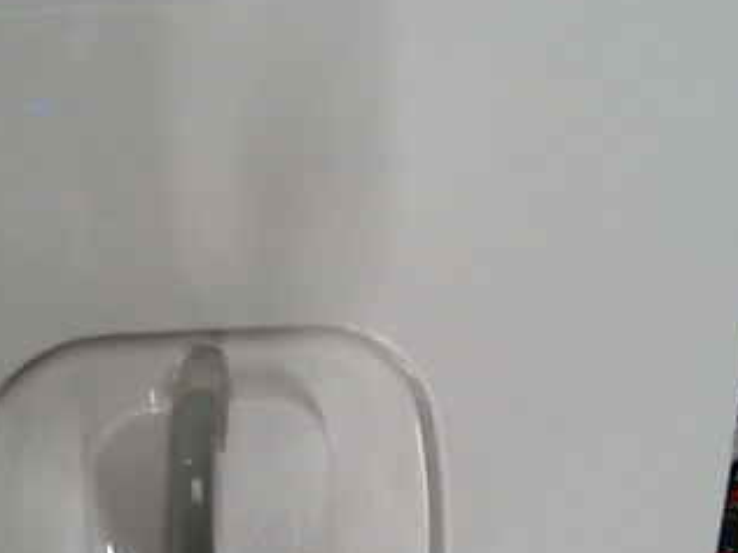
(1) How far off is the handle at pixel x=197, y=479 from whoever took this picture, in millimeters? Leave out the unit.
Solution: 155
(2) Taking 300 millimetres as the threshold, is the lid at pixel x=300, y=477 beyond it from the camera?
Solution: no
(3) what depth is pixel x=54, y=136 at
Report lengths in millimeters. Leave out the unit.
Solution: 150
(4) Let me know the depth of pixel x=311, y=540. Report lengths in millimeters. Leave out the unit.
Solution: 177
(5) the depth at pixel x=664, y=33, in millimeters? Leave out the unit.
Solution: 176
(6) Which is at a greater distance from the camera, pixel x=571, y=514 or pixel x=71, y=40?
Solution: pixel x=571, y=514
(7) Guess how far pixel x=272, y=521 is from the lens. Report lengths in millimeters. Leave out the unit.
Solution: 174
